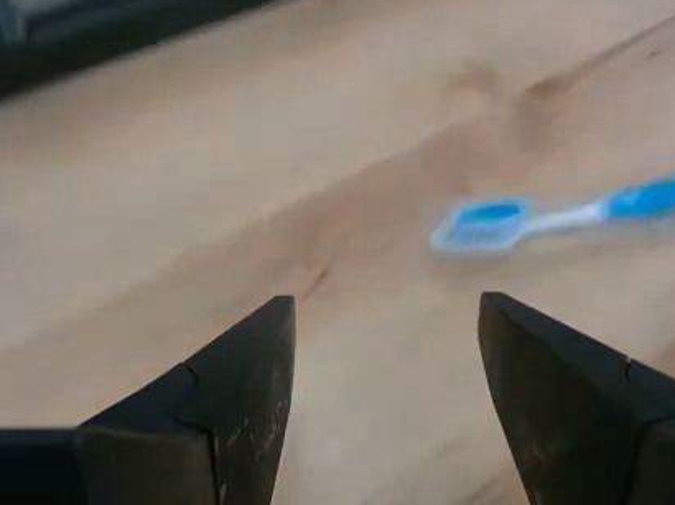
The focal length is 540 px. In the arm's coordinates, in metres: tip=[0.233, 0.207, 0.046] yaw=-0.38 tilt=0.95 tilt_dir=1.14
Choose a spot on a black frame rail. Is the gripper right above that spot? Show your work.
Black frame rail: pixel (144, 12)
Spot straight below the gripper: (367, 386)
Error right in the picture ≈ -0.088 m
Error up in the picture ≈ 0.138 m
Picture right, in the arm's axes = (cos(yaw), sin(yaw)) = (cos(-0.38), sin(-0.38)) = (0.929, -0.371)
Picture up, in the arm's axes = (-sin(yaw), cos(yaw)) = (0.371, 0.929)
Move = error right * picture right + error up * picture up = -0.088 * (0.929, -0.371) + 0.138 * (0.371, 0.929) = (-0.031, 0.161) m
Goal = tip + move = (0.233, 0.207) + (-0.031, 0.161) = (0.202, 0.368) m
Length of the move = sqrt((-0.031)^2 + 0.161^2) = 0.164 m
Lined up (within 0.02 m)? 0.164 >= 0.02, so no
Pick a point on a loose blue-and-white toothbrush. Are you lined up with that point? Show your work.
Loose blue-and-white toothbrush: pixel (639, 201)
Spot straight below the gripper: (367, 386)
Error right in the picture ≈ 0.102 m
Error up in the picture ≈ 0.069 m
Picture right, in the arm's axes = (cos(yaw), sin(yaw)) = (cos(-0.38), sin(-0.38)) = (0.929, -0.371)
Picture up, in the arm's axes = (-sin(yaw), cos(yaw)) = (0.371, 0.929)
Move = error right * picture right + error up * picture up = 0.102 * (0.929, -0.371) + 0.069 * (0.371, 0.929) = (0.120, 0.026) m
Goal = tip + move = (0.233, 0.207) + (0.120, 0.026) = (0.353, 0.233) m
Length of the move = sqrt(0.120^2 + 0.026^2) = 0.123 m
Lined up (within 0.02 m)? 0.123 >= 0.02, so no
